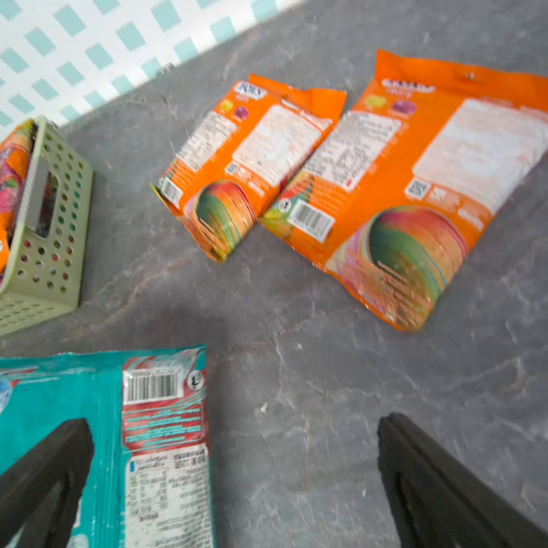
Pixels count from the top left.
Please report the left/right offset of the orange bag at column 388, row 207 from the gripper.
Answer: 10.5 cm to the right.
Give the horizontal offset in the image from the fingertips to the pale yellow-green basket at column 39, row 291.
Answer: 19.2 cm to the left.
By how much should the gripper move forward to bring its tips level with the orange bag at column 388, row 207?
Answer: 14.5 cm.
Along the approach direction, how far is the pale yellow-green basket past the fingertips?
Answer: 19.6 cm.
